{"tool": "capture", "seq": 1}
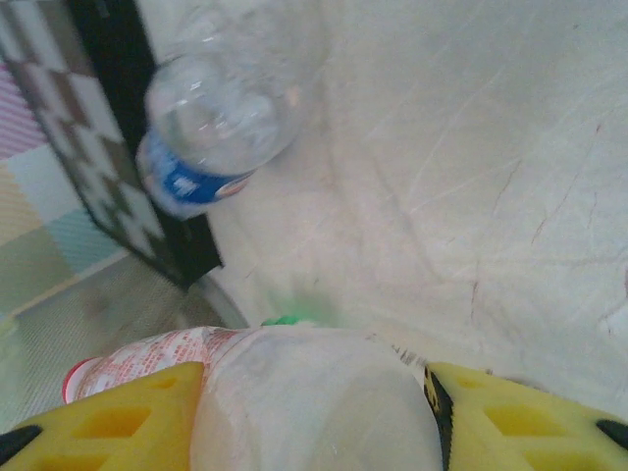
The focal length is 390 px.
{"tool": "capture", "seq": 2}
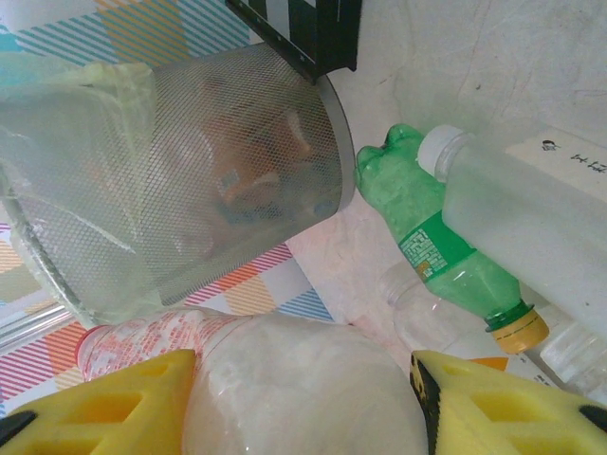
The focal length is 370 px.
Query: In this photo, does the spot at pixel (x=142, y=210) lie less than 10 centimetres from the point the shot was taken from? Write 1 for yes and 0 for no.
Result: 0
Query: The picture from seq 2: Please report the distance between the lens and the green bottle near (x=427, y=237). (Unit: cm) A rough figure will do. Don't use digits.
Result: Twenty-three centimetres.
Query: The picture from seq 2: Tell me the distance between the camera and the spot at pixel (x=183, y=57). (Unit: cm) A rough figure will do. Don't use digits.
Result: Forty-eight centimetres.
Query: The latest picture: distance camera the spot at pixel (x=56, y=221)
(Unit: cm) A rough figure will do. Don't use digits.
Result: Twenty-six centimetres.
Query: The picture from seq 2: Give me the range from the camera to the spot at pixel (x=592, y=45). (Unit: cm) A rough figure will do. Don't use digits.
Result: Sixteen centimetres.
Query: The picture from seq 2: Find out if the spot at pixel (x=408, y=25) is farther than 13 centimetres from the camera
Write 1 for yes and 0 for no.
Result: 1
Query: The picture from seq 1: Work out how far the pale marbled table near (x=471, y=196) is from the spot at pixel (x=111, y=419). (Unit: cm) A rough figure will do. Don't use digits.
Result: Thirteen centimetres.
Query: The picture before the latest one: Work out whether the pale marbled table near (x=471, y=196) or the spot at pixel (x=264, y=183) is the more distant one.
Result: The spot at pixel (x=264, y=183).
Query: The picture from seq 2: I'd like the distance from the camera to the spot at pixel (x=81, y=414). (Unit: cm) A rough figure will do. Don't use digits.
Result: Seven centimetres.
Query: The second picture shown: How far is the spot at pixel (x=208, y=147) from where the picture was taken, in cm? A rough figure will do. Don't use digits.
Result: Thirty-two centimetres.
